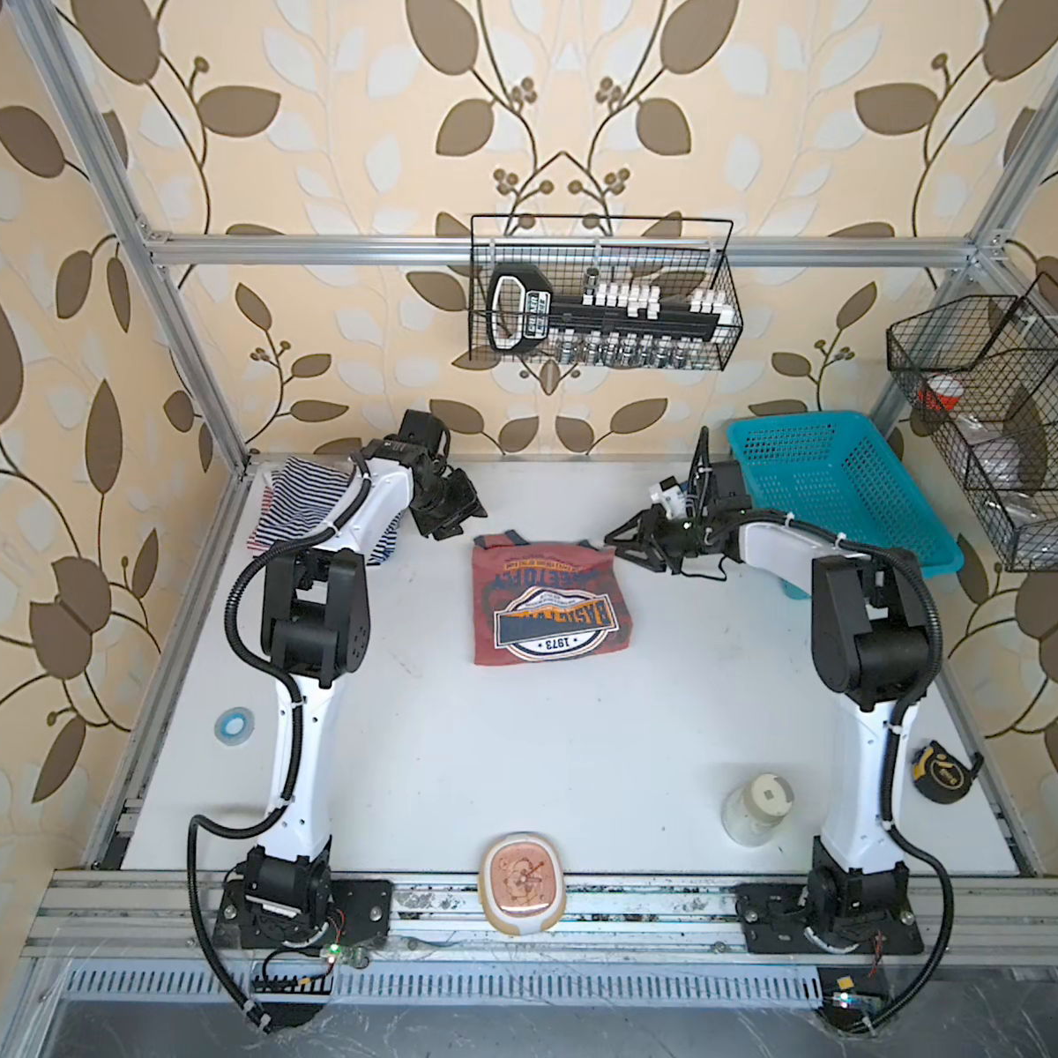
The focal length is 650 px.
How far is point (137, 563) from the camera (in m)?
0.954
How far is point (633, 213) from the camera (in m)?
0.919
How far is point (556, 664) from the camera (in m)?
0.946
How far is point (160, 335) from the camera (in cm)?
102.6
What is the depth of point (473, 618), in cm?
99.4
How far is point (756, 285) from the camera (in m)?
0.991
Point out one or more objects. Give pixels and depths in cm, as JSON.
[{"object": "black socket tool set", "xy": [610, 324], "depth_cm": 84.5}, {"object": "blue tape roll", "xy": [236, 725], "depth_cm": 90.3}]
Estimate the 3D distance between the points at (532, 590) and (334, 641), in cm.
41.3
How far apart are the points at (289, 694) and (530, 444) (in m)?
0.742
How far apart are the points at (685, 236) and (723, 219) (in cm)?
5.4
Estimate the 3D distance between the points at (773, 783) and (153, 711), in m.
0.866
